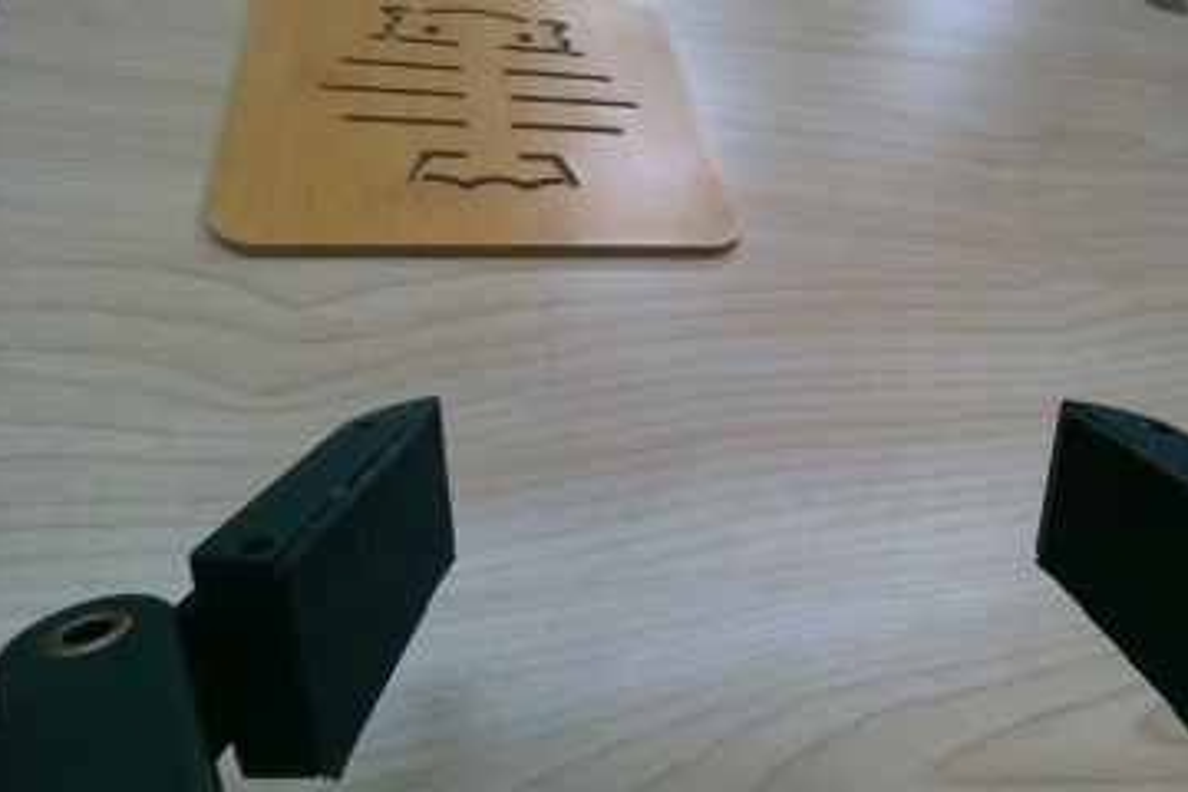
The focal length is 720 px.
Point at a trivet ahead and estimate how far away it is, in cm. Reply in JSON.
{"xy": [470, 123], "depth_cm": 21.6}
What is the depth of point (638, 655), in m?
0.136
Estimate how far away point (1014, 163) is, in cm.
28.0
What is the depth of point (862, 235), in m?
0.231
